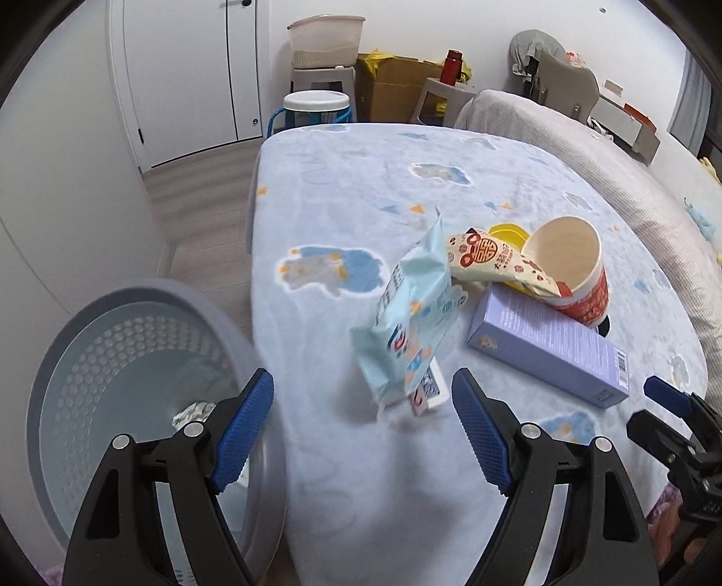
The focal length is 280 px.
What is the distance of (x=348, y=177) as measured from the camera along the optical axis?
304 millimetres

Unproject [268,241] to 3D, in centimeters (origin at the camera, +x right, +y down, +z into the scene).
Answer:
(-8.3, -5.8, 23.1)

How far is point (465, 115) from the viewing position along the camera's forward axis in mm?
828

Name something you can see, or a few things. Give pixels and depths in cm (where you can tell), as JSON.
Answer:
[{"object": "small card", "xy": [428, 390], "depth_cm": 15.4}, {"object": "light-blue wrapper", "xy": [412, 325], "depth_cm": 13.0}, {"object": "yellow lid", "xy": [507, 235], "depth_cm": 23.7}, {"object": "tipped red paper cup", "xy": [572, 271], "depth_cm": 15.2}, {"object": "grey perforated trash basket", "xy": [117, 361]}, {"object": "purple box", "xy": [545, 347], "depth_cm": 15.2}]

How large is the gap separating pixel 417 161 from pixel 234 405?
15.00 inches

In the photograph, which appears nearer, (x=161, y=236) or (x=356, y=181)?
(x=356, y=181)

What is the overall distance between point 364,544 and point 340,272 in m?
0.189

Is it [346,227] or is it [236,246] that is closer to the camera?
[346,227]

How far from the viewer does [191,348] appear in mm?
229

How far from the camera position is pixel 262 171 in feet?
1.013

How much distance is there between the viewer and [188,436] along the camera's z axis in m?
0.065

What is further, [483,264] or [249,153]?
[249,153]

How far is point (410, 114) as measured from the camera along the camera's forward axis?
1208mm

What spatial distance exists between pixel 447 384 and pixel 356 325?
0.073m

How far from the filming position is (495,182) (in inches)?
13.54

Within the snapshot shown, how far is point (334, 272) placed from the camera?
0.216m

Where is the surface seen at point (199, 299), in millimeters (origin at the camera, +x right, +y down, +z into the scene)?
(-112, -6, 169)

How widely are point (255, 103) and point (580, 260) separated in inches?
68.48
